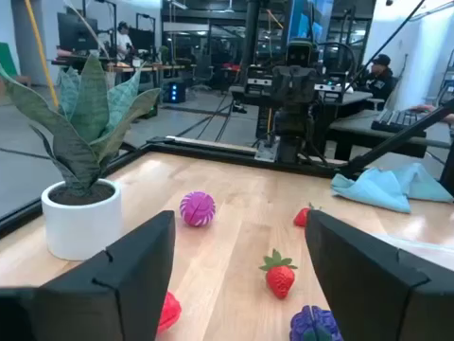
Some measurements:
Quick check: is the white pot at pixel (83, 227) within 66 centimetres of the fingertips on the gripper, as the crow flies? (yes/no)
Yes
If the white pot at pixel (83, 227) stays put, which way does the red toy fruit at pixel (279, 268) go to reach it, right or left?
Left
For the gripper to avoid the red toy fruit at pixel (279, 268), is the correct image-space direction down or up?
Up
